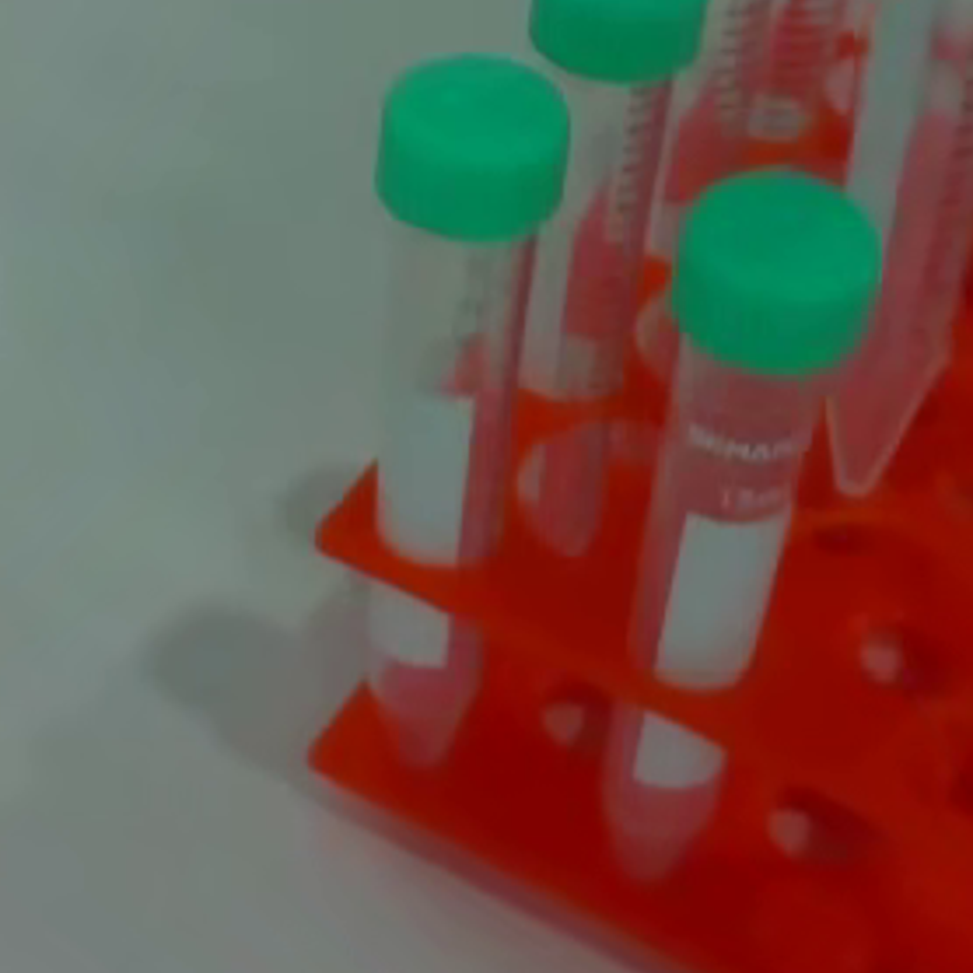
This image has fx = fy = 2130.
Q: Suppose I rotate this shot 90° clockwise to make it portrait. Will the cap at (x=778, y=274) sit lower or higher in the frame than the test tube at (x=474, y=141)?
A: Lower.
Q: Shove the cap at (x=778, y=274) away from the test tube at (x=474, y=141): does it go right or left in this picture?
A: Right.
